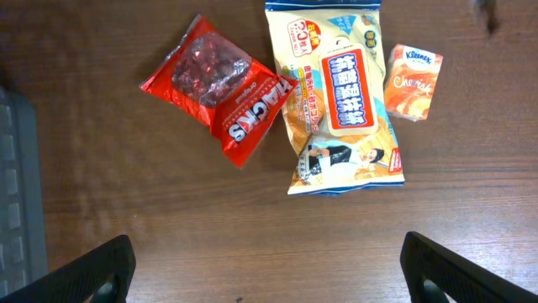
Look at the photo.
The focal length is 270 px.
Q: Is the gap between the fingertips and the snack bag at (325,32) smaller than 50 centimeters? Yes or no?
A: yes
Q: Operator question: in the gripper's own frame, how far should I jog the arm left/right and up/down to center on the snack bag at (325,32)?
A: 6.2 centimeters right, then 5.9 centimeters up
